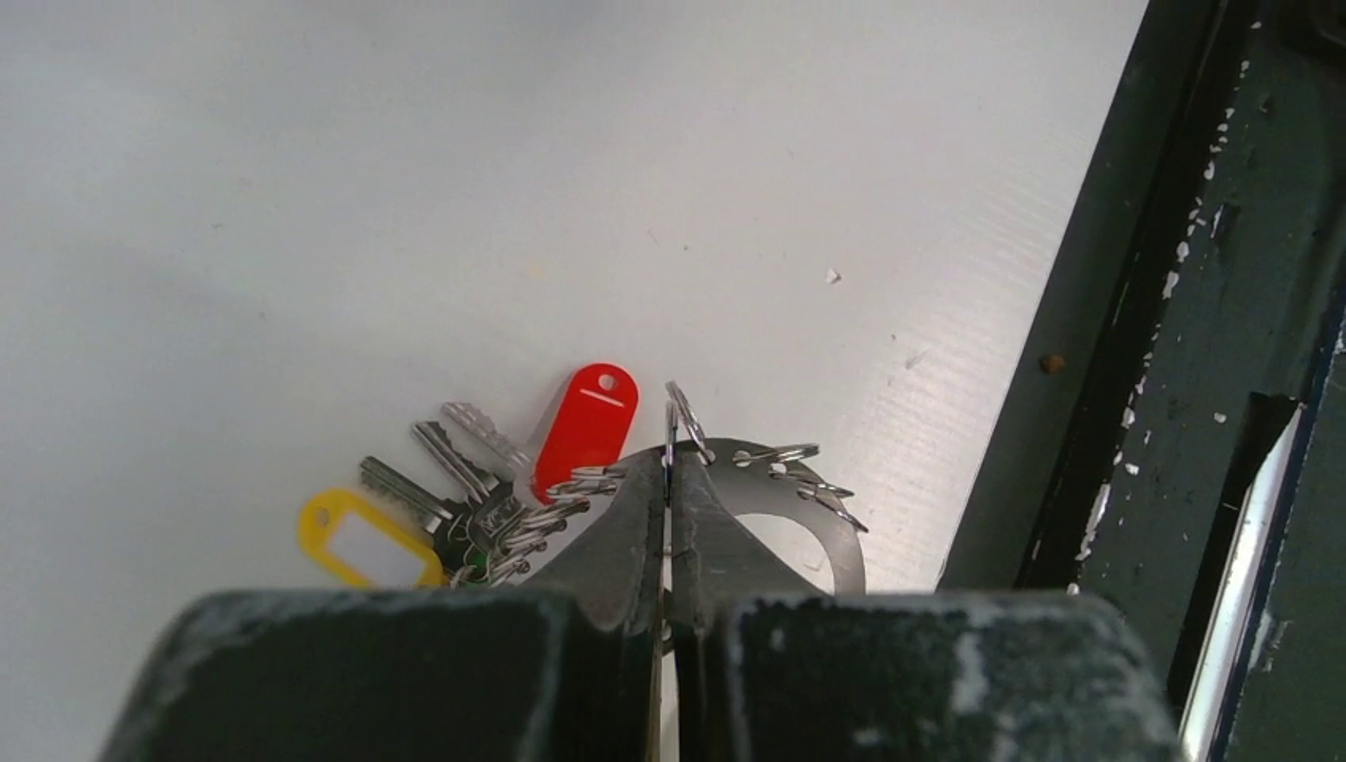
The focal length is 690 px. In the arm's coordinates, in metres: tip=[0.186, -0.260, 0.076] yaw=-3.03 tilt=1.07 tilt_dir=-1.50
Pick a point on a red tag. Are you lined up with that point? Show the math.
Red tag: pixel (586, 437)
Going straight down, the gripper lands at: (654, 481)
Offset right in the picture ≈ -0.022 m
Offset up in the picture ≈ 0.013 m
Picture right, in the arm's axes = (cos(yaw), sin(yaw)) = (cos(-3.03), sin(-3.03)) = (-0.994, -0.111)
Picture up, in the arm's axes = (-sin(yaw), cos(yaw)) = (0.111, -0.994)
Move = offset right * picture right + offset up * picture up = -0.022 * (-0.994, -0.111) + 0.013 * (0.111, -0.994) = (0.023, -0.010) m
Target = tip + move = (0.186, -0.260) + (0.023, -0.010) = (0.209, -0.270) m
Length of the move = sqrt(0.023^2 + (-0.010)^2) = 0.025 m
Lined up (within 0.02 m)? 0.025 >= 0.02, so no
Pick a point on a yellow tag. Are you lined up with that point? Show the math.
Yellow tag: pixel (353, 538)
Going straight down, the gripper lands at: (654, 481)
Offset right in the picture ≈ -0.091 m
Offset up in the picture ≈ -0.017 m
Picture right, in the arm's axes = (cos(yaw), sin(yaw)) = (cos(-3.03), sin(-3.03)) = (-0.994, -0.111)
Picture up, in the arm's axes = (-sin(yaw), cos(yaw)) = (0.111, -0.994)
Move = offset right * picture right + offset up * picture up = -0.091 * (-0.994, -0.111) + (-0.017) * (0.111, -0.994) = (0.089, 0.027) m
Target = tip + move = (0.186, -0.260) + (0.089, 0.027) = (0.275, -0.233) m
Length of the move = sqrt(0.089^2 + 0.027^2) = 0.093 m
Lined up (within 0.02 m)? 0.093 >= 0.02, so no
